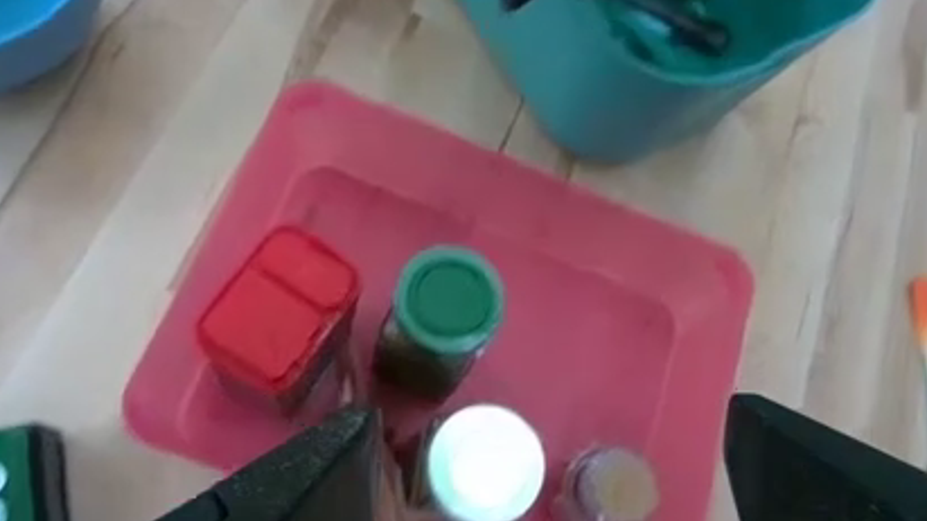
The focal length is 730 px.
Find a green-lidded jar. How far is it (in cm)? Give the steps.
Pixel: (447, 305)
Opposite edges: (394, 305), (489, 339)
Span in the image = sqrt((489 - 394)^2 + (339 - 305)^2) = 101 px
Physical span ≈ 3.9 cm
Distance = focal length * physical span / span in the image = 730 * 3.9 / 101 = 28.2 cm
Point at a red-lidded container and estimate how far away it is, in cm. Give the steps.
Pixel: (271, 325)
Opposite edges: (232, 385), (335, 251)
Span in the image = sqrt((335 - 232)^2 + (385 - 251)^2) = 169 px
Physical span ≈ 6.9 cm
Distance = focal length * physical span / span in the image = 730 * 6.9 / 169 = 29.8 cm
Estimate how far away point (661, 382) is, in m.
0.414
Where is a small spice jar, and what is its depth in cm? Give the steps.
Pixel: (607, 501)
Opposite edges: (561, 493), (655, 484)
Span in the image = sqrt((655 - 561)^2 + (493 - 484)^2) = 94 px
Physical span ≈ 4.5 cm
Distance = focal length * physical span / span in the image = 730 * 4.5 / 94 = 34.9 cm
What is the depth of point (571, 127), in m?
0.412
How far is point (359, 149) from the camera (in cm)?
39.0
